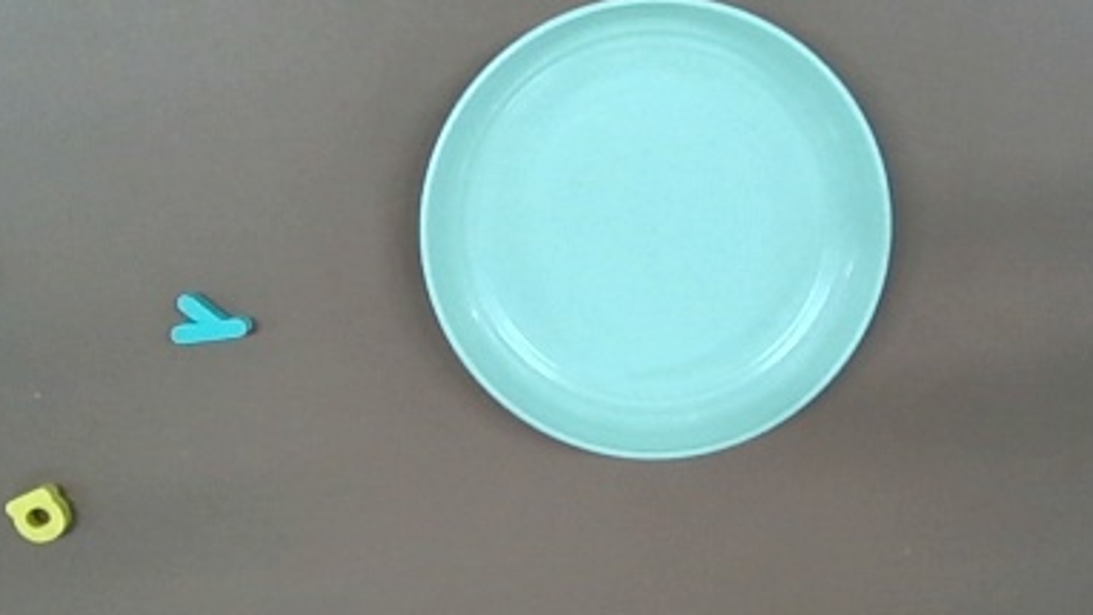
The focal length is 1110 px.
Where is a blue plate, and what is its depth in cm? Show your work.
Position in the image: (662, 215)
Edges: (422, 225), (888, 225)
Size in pixels = 888 - 422 = 466 px
Real size: about 19.7 cm
Depth = focal length * real size / size in pixels = 1110 * 19.7 / 466 = 46.9 cm
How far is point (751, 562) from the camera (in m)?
0.533
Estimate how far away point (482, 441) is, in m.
0.518
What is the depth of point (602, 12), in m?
0.446
